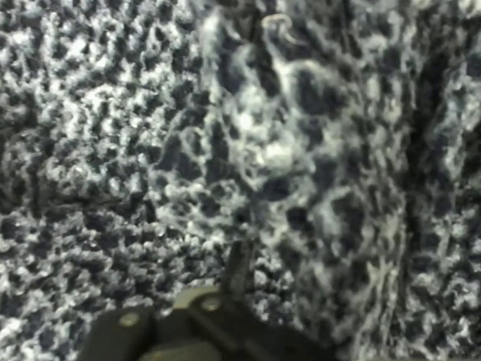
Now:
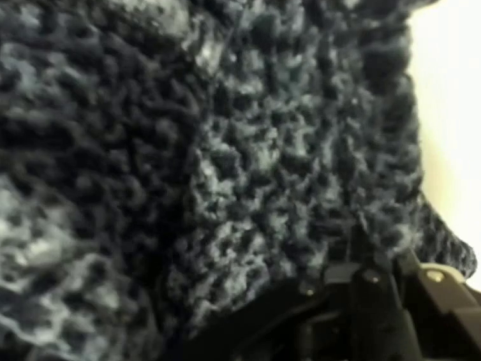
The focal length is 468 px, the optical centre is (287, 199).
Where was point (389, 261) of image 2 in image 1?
on the gripper
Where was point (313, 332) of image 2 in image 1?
on the gripper
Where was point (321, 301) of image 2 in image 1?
on the gripper
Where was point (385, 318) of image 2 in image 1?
on the gripper
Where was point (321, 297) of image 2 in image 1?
on the gripper
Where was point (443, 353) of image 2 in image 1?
on the gripper
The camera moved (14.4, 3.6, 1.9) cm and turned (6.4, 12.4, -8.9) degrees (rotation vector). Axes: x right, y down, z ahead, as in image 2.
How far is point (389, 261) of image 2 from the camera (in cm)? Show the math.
In image 1: it moves with the camera, so can't triangulate
Estimated depth ≈ 13.6 cm
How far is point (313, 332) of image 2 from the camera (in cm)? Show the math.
In image 1: it moves with the camera, so can't triangulate
Estimated depth ≈ 12.1 cm
